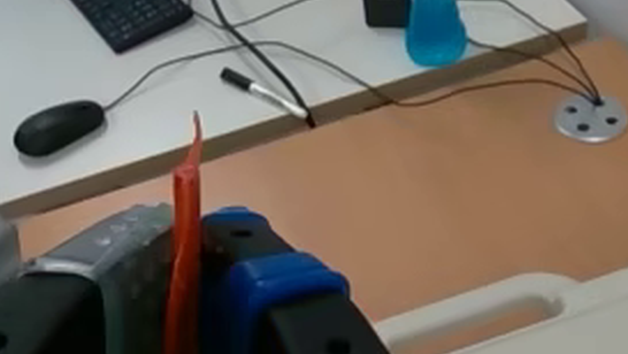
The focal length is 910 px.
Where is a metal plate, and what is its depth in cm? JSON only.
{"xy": [580, 120], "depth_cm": 93.3}
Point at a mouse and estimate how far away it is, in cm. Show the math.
Pixel: (54, 127)
Edges: (17, 148), (99, 107)
Apparent size = √((99 − 17)² + (148 − 107)²) = 92 px
Actual size ≈ 10.4 cm
Depth = focal length × actual size / apparent size = 910 × 10.4 / 92 = 102.9 cm
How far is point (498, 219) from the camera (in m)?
0.855
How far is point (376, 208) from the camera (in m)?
0.890
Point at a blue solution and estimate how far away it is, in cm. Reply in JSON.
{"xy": [438, 31], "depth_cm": 101.2}
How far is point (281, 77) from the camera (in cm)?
104.5
